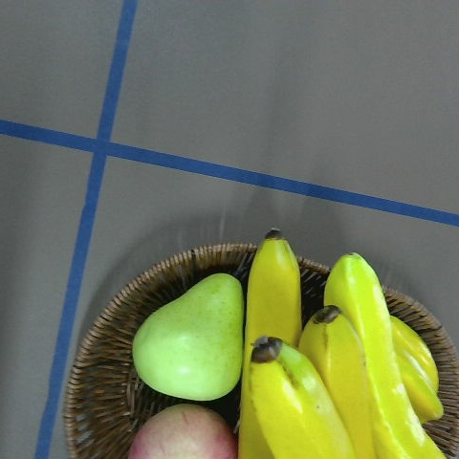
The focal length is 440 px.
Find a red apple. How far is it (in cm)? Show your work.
Location: (187, 430)
Edge pixels: (139, 431), (231, 431)
Apparent span = 231 - 139 = 92 px
Actual span ≈ 6.4 cm
Depth = focal length · actual span / apparent span = 440 · 6.4 / 92 = 30.6 cm
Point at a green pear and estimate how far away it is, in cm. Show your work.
Location: (189, 343)
Edge pixels: (135, 337), (242, 337)
Apparent span = 242 - 135 = 107 px
Actual span ≈ 7.2 cm
Depth = focal length · actual span / apparent span = 440 · 7.2 / 107 = 29.6 cm
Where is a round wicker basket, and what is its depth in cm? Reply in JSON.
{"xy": [108, 402], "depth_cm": 33.1}
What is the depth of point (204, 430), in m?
0.294
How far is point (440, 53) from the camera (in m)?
0.375
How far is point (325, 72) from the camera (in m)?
0.358
